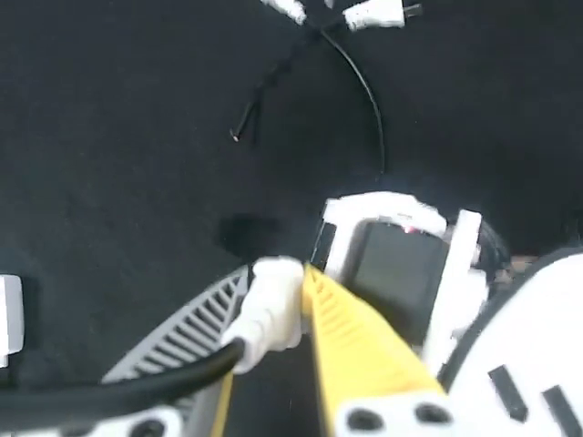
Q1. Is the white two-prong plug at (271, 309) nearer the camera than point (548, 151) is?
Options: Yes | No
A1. Yes

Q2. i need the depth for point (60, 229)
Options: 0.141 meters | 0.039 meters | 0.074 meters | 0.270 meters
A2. 0.270 meters

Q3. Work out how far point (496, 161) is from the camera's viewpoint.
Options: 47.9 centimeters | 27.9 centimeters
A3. 27.9 centimeters

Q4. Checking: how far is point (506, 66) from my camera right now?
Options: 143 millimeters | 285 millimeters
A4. 285 millimeters

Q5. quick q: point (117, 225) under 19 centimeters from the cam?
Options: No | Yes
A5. No

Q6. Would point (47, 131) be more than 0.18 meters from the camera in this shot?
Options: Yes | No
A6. Yes

